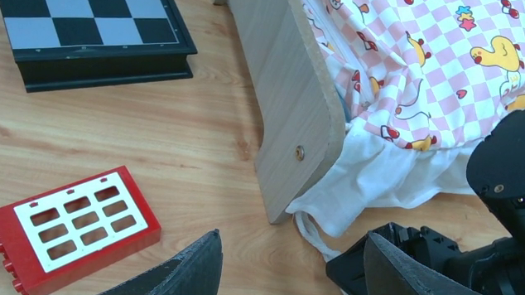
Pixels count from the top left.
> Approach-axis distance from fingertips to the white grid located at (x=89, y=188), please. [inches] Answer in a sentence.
Ignoring sideways offset, the white grid located at (x=89, y=188) is ahead of the fingertips along the gripper's axis by 3.8 in.
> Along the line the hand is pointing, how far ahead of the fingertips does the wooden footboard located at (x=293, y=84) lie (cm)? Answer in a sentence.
The forward offset of the wooden footboard located at (x=293, y=84) from the gripper's fingertips along the gripper's axis is 17.0 cm.
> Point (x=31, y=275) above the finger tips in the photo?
No.
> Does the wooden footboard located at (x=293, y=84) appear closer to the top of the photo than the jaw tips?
Yes.
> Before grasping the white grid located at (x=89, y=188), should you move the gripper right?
No
